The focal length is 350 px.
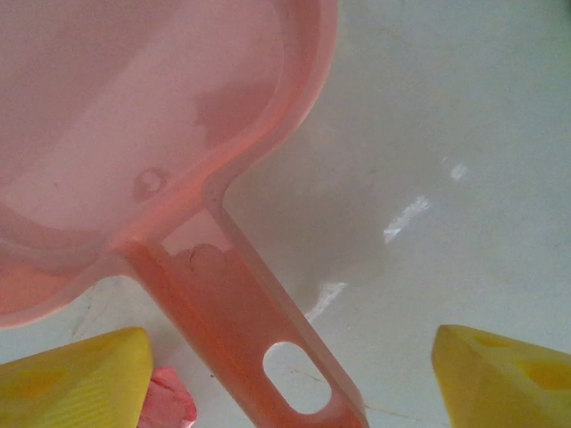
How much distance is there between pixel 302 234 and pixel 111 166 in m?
0.067

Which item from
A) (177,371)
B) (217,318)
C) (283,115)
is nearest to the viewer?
(217,318)

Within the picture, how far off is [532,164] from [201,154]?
11.5 cm

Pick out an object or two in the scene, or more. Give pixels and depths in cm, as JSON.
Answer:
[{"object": "pink scrap", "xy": [169, 408], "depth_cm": 11.2}, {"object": "pink dustpan", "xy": [134, 116], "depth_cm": 10.9}]

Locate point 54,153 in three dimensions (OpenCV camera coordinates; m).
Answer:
(-0.073, -0.019, 0.110)

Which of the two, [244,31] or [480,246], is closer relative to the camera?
[244,31]

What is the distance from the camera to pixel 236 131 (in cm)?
11.3

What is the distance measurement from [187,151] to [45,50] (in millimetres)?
49

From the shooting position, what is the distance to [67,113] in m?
0.107

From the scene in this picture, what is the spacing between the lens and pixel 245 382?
92 millimetres

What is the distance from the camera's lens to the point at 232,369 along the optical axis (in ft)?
0.300

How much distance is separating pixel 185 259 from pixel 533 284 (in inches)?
5.19

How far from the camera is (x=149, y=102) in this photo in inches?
4.27

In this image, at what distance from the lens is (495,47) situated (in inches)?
4.45

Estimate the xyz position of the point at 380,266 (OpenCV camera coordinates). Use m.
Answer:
(0.035, 0.019, 0.129)

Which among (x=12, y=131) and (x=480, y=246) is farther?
(x=480, y=246)

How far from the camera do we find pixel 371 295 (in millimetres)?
131

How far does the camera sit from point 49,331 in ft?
0.410
